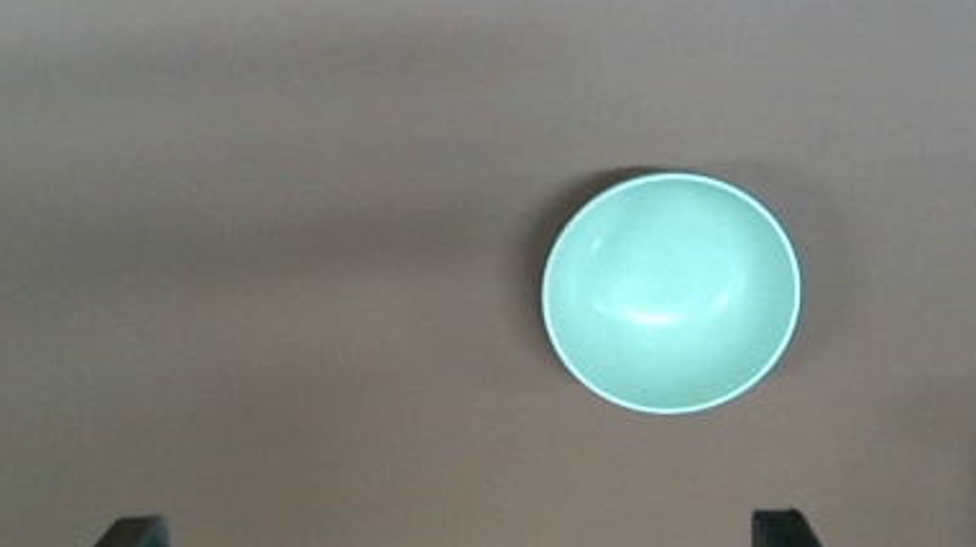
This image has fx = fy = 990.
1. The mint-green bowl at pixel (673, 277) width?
13.7 centimeters.
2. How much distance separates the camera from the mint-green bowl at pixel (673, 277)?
56.4 centimeters.
